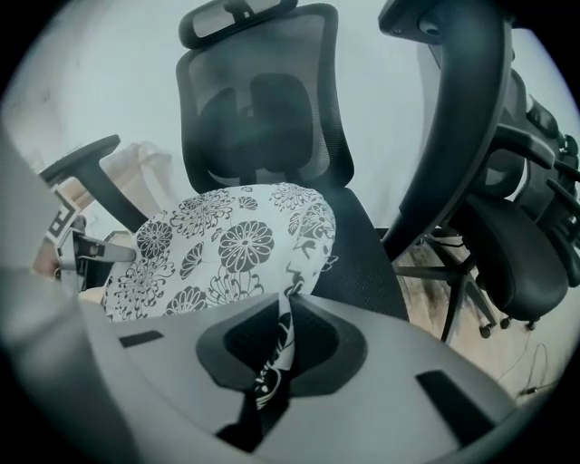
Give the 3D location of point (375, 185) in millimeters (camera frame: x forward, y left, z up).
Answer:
(519, -369, 186)

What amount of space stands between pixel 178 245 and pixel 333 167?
0.358 m

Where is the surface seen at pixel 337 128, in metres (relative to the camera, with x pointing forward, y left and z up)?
(0.239, -0.099, 0.209)

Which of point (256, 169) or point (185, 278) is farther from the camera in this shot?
point (256, 169)

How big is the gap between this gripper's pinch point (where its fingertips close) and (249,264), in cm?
6.6

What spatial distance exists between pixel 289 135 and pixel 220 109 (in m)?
0.202

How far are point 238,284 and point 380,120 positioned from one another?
610 millimetres

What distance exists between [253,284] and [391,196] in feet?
2.223

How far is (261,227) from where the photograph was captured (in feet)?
0.673

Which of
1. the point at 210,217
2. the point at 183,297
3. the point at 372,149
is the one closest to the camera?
the point at 183,297

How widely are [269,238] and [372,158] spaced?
1.713 feet

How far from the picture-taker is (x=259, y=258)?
0.159m

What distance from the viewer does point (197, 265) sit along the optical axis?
6.72 inches

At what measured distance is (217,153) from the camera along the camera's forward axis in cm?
32.2

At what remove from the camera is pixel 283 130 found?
27.1cm

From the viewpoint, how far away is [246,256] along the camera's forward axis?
0.166m

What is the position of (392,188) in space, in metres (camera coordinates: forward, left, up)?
(0.514, -0.459, 0.176)

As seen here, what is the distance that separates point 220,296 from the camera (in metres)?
0.132

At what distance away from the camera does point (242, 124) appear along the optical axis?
0.278m

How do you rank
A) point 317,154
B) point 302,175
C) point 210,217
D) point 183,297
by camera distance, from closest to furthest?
point 183,297 < point 210,217 < point 317,154 < point 302,175

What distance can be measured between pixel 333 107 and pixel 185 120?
40.7 cm

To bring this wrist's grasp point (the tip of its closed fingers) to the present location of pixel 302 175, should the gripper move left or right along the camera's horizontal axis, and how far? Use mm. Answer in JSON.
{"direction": "right", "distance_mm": 38}

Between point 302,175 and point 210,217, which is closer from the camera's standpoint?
point 210,217

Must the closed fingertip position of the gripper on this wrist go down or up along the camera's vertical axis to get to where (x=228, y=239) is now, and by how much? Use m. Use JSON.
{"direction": "up", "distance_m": 0.036}

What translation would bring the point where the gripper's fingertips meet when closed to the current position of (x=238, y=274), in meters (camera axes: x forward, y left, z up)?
(0.043, 0.052, 0.000)

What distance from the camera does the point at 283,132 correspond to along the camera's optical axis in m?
0.274

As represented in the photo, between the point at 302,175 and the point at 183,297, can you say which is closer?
the point at 183,297
